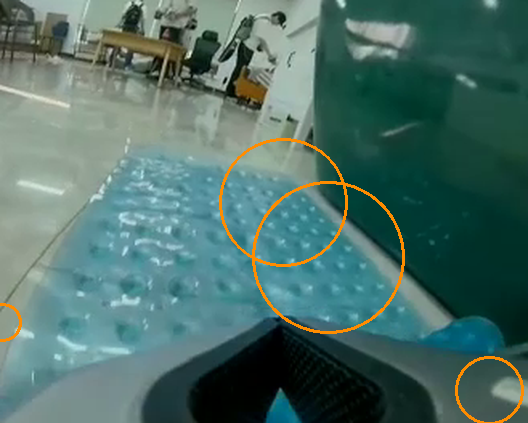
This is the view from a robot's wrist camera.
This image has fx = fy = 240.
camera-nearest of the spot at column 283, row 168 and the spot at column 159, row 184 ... spot at column 159, row 184
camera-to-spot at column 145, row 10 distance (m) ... 3.122
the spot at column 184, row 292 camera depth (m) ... 0.203
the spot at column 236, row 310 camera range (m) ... 0.207
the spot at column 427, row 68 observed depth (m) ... 0.300
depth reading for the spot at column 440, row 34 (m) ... 0.266
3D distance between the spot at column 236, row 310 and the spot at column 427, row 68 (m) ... 0.433
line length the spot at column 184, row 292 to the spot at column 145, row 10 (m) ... 4.958
